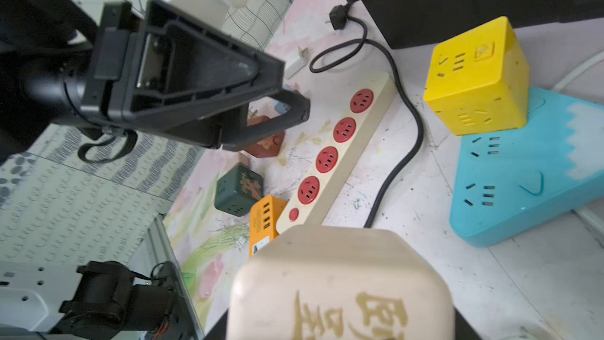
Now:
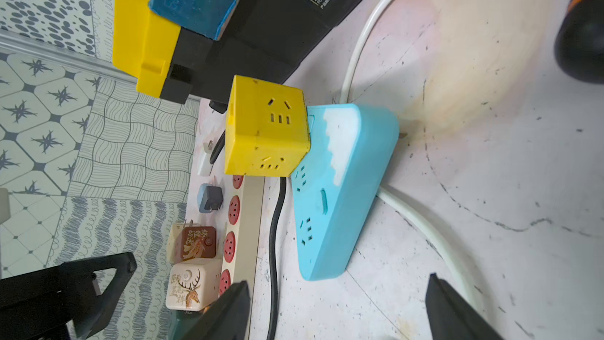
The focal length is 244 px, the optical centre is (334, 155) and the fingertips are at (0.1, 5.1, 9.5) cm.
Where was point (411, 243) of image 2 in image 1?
[596, 262]
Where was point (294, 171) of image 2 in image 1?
[474, 135]
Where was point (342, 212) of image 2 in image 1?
[552, 203]
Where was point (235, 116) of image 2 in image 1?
[501, 59]
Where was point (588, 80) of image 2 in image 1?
out of view
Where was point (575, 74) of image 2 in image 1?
out of view
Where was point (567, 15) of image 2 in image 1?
out of view
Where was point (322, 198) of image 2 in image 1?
[539, 179]
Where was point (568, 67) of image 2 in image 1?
out of view
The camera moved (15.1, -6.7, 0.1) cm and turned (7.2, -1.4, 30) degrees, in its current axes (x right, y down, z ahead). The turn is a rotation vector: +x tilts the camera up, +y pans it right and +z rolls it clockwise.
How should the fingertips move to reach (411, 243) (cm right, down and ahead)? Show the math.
In image 1: (596, 262)
Lens distortion: small
With the camera's turn undone = (596, 262) rotated by (-7.2, 1.4, -30) degrees = (644, 143)
Parallax in x = 644 - 411 = 233 px
Pixels from centre = 644 - 334 = 310 px
Depth = (focal length * move right - pixels from centre * move ahead) / parallax = (244 * 15.1 - 310 * 0.1) / 233 = (3684.4 - 31) / 233 = 3653.4 / 233 = 15.7 cm
Right of the camera ~ 5.0 cm
Down from the camera ~ 5.3 cm
Offset = (right, down, depth) - fingertips = (5.0, 5.3, 15.7) - (0.1, 5.1, 9.5) = (4.9, 0.2, 6.2) cm
Between the fingers? no
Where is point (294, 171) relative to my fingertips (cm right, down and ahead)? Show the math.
In image 1: (474, 135)
Lens distortion: small
With the camera's turn undone = (474, 135) rotated by (-7.2, 1.4, -30) degrees = (458, 96)
Parallax in x = 458 - 294 = 164 px
Pixels from centre = 458 - 334 = 124 px
Depth = (focal length * move right - pixels from centre * move ahead) / parallax = (244 * 15.1 - 124 * 0.1) / 164 = (3684.4 - 12.4) / 164 = 3672 / 164 = 22.4 cm
Right of the camera = (x - centre x) * depth / focal length = (294 - 334) * 22.4 / 244 = -3.7 cm
Down from the camera = (y - centre y) * depth / focal length = (171 - 155) * 22.4 / 244 = 1.5 cm
Offset = (right, down, depth) - fingertips = (-3.7, 1.5, 22.4) - (0.1, 5.1, 9.5) = (-3.8, -3.6, 12.9) cm
Between the fingers? no
